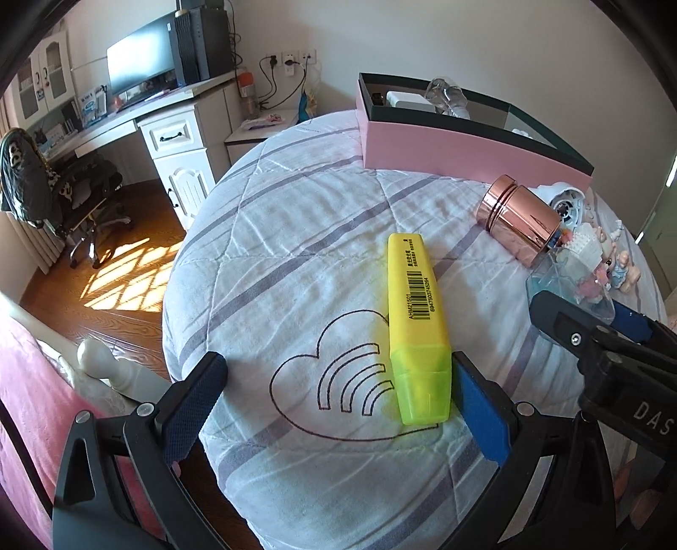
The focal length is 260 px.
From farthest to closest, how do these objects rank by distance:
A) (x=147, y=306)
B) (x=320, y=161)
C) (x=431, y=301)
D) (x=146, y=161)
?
(x=146, y=161) → (x=147, y=306) → (x=320, y=161) → (x=431, y=301)

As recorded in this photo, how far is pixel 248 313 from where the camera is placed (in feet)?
0.399

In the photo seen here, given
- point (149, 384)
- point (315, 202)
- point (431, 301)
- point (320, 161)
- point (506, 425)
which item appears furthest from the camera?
point (149, 384)

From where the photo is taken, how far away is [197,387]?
8.0cm

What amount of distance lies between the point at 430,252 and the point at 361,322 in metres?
0.064

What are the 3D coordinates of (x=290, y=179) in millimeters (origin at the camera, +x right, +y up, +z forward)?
(-34, 78, 194)

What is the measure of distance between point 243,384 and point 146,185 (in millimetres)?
2150

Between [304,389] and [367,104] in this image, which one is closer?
[304,389]

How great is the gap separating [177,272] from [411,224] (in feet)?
0.506

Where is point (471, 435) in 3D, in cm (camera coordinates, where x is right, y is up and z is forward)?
(5.7, -6.5, 8.3)

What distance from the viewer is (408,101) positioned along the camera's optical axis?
0.629ft

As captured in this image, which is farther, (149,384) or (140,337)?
(140,337)

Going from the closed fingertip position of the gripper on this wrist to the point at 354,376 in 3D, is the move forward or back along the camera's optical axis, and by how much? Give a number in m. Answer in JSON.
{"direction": "back", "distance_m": 0.029}

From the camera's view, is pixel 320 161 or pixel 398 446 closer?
pixel 398 446

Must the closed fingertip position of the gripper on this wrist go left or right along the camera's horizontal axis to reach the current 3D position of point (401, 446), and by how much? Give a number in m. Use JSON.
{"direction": "right", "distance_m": 0.027}

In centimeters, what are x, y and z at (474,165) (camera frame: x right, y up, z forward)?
(13.1, 10.5, 19.9)

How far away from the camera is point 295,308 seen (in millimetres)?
123

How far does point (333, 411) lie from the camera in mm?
93

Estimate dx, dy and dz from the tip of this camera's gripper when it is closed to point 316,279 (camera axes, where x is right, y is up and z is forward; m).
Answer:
(-0.008, 0.034, 0.003)

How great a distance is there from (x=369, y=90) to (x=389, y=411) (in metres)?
0.422

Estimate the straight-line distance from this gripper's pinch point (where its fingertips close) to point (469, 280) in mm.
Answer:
85

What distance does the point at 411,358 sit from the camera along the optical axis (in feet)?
0.306

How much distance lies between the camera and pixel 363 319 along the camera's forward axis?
11.9 cm

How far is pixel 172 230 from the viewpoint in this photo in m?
1.244

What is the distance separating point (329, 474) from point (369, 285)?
0.296 feet

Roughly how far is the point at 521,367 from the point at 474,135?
0.617ft

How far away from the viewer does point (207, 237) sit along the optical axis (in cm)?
15.6
